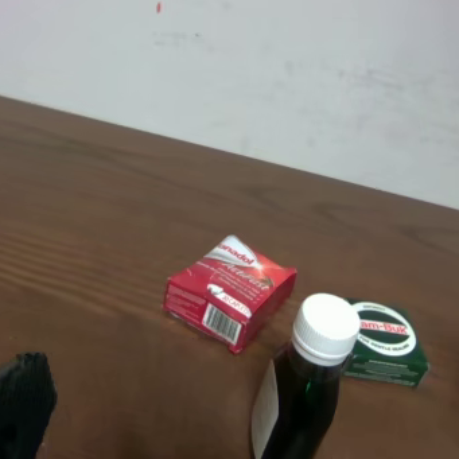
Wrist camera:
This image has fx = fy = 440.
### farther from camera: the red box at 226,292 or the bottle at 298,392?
red box

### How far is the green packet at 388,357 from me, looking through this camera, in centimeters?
31.5

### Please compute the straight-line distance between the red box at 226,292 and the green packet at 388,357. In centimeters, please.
12.6

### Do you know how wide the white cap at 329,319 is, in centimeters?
2.8

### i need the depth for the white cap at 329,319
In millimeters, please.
204

